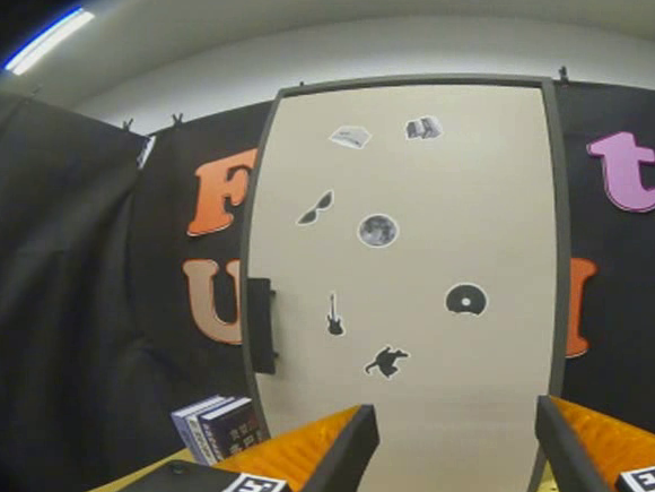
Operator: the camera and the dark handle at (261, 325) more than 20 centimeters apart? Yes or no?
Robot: yes
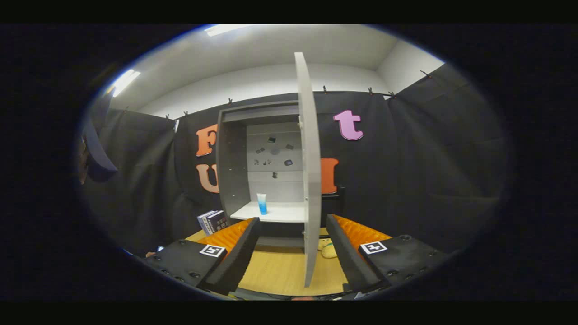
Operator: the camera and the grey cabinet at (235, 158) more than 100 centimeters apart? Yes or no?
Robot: no
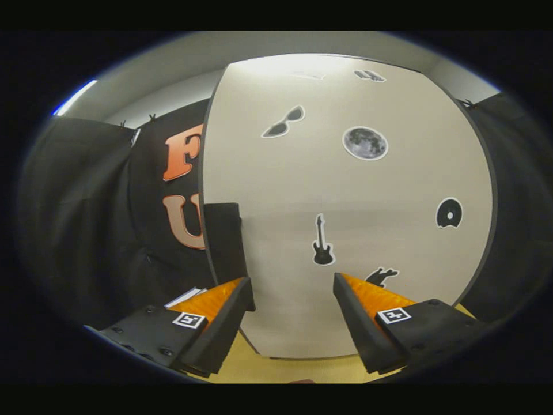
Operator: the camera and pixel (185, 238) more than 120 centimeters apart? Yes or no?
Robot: no
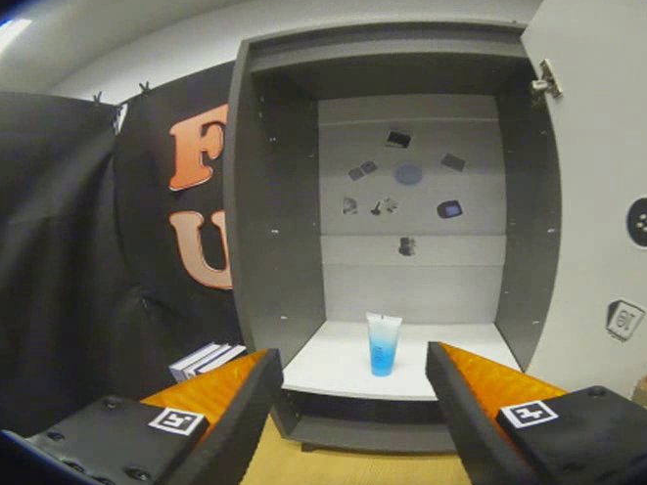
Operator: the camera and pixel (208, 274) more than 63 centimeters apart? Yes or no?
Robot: yes
